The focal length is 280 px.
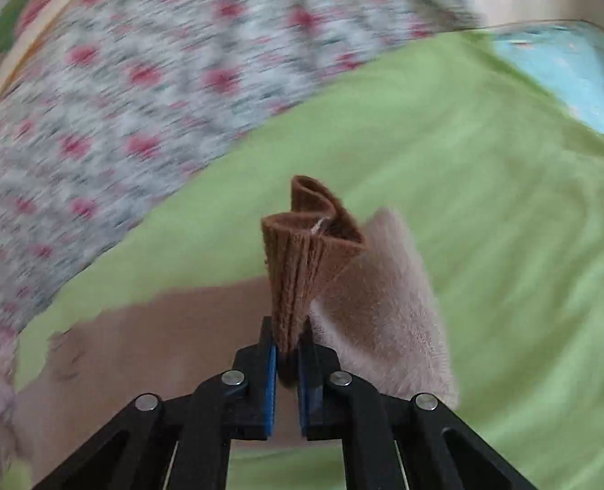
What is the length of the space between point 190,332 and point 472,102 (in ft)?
1.321

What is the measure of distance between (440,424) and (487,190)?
0.230m

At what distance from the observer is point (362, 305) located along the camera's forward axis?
0.481 ft

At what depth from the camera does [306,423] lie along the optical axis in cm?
6.5

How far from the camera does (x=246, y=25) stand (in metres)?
0.265

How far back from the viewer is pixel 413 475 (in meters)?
0.051

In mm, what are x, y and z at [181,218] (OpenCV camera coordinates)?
(-152, -35, 332)

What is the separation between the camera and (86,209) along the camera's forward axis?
1.085ft

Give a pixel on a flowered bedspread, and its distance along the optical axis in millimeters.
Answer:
[127, 88], 265 millimeters

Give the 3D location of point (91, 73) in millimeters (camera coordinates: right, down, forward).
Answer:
(-260, -224, 231)

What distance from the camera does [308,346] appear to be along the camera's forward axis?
0.313 ft

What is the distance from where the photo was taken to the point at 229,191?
32.2 cm

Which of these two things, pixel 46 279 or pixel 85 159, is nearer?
pixel 85 159

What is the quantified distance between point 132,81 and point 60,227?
0.261m

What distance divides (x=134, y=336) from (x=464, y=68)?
552mm

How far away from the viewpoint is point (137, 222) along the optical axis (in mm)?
369

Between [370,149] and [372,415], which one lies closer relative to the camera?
[372,415]
